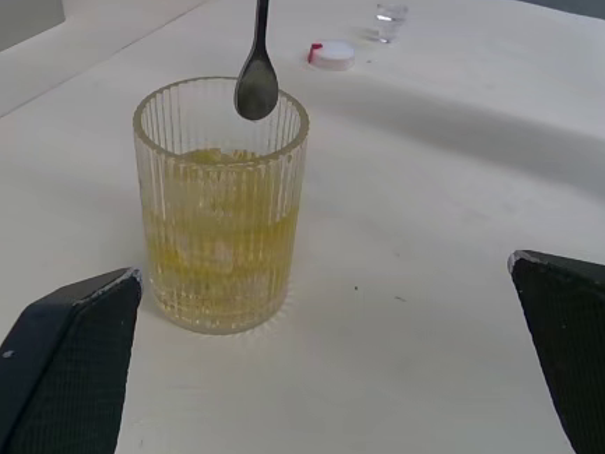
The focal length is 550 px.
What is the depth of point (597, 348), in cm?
7.6
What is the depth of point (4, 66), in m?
0.430
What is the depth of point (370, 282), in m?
0.286
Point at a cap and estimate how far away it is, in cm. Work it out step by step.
Pixel: (334, 53)
Opposite edges: (309, 55), (354, 55)
Size in pixels = 354 - 309 = 45 px
Actual size ≈ 3.8 cm
Depth = focal length × actual size / size in pixels = 550 × 3.8 / 45 = 46.4 cm
